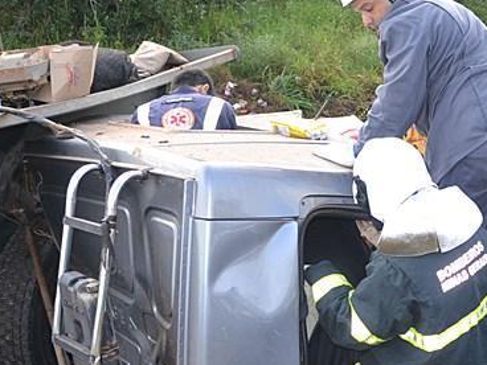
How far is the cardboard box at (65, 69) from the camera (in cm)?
441.8
